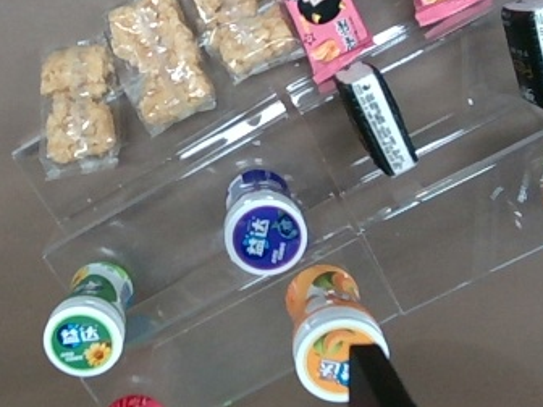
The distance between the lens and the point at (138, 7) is fifty centimetres.
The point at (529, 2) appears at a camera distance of forty-four centimetres.
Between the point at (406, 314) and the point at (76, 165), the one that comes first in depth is the point at (76, 165).
